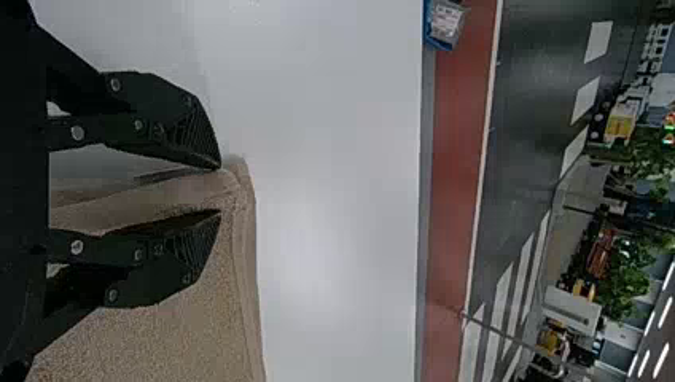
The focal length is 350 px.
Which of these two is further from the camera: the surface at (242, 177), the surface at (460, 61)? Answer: surface at (460, 61)
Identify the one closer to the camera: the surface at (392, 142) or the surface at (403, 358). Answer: surface at (392, 142)
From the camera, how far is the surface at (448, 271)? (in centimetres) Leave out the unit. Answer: 294.6
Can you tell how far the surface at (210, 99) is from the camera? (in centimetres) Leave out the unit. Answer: 20.3
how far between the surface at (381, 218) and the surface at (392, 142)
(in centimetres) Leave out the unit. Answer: 8.2
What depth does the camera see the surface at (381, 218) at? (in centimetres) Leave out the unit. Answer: 37.1
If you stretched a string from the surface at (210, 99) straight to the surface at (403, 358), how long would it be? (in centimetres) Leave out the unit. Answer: 46.5
